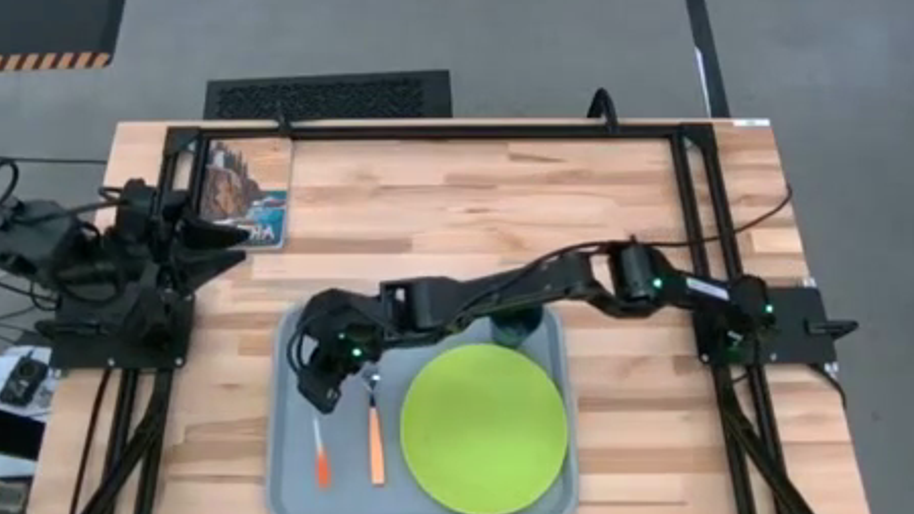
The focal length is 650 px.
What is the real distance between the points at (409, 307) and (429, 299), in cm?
2.9
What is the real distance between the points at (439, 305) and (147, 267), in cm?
32.4
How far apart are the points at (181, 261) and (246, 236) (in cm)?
8.5
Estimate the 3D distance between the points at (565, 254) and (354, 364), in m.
0.32
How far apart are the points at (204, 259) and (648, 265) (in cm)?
50.0
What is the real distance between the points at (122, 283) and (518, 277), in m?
0.44
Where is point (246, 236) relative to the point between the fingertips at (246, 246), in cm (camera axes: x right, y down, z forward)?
-0.4, -1.1, 1.3
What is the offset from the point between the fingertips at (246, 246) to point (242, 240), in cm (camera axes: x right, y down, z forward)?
-0.9, -0.6, 1.5
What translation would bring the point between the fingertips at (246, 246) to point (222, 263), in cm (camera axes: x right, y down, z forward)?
-1.9, 1.7, -2.6
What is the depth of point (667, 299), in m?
0.75
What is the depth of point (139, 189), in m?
0.68
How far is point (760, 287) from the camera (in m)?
0.91
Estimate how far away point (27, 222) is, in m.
0.62
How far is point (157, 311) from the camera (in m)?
0.65
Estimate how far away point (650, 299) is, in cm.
74.4
